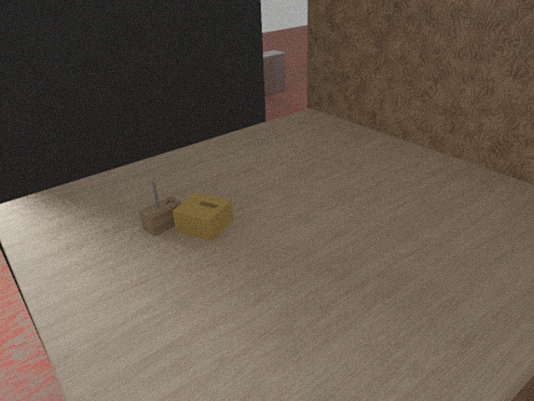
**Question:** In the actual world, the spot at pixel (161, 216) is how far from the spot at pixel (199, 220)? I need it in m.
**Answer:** 0.07 m

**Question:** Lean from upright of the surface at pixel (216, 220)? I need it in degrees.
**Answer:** 1 degree

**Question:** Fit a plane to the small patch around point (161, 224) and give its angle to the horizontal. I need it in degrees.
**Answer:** 90 degrees

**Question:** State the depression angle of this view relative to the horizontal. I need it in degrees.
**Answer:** 31 degrees

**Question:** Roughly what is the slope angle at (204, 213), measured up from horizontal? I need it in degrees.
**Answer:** 1 degree

